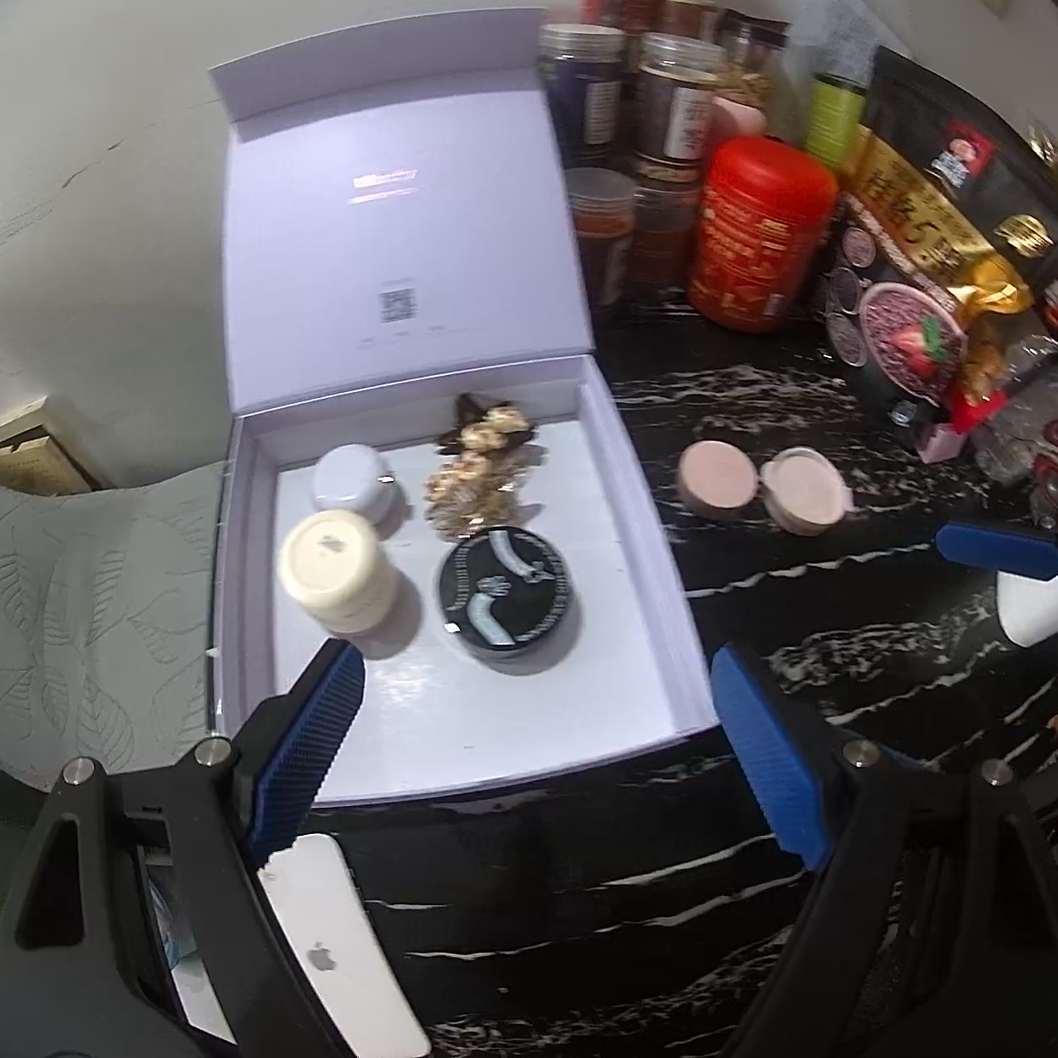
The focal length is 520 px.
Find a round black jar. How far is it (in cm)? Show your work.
Location: (511, 592)
Edges: (450, 631), (554, 548)
Size in pixels = √((554 - 450)² + (631 - 548)²) = 133 px
Real size ≈ 6.8 cm
Depth = focal length × real size / size in pixels = 520 × 6.8 / 133 = 26.6 cm
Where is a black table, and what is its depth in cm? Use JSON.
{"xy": [854, 635], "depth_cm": 28.2}
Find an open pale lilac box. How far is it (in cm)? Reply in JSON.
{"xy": [646, 550], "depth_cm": 26.6}
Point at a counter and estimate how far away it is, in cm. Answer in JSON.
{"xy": [600, 872], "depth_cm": 21.5}
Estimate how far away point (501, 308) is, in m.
0.295
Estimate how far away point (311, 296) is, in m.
0.275
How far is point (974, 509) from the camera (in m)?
0.333
